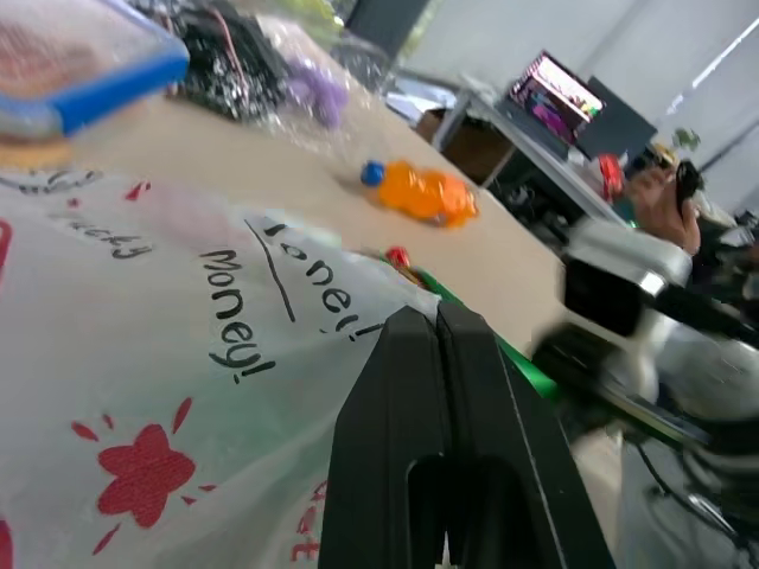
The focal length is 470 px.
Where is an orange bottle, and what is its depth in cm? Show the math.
Position in the image: (428, 195)
Endpoints: (413, 216), (426, 171)
Span in pixels = sqrt((426 - 413)**2 + (216 - 171)**2) = 47 px
Physical span ~ 4.9 cm
Distance = focal length * physical span / span in pixels = 470 * 4.9 / 47 = 49.0 cm
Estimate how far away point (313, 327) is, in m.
0.109
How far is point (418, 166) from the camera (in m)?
0.630
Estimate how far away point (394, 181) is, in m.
0.482
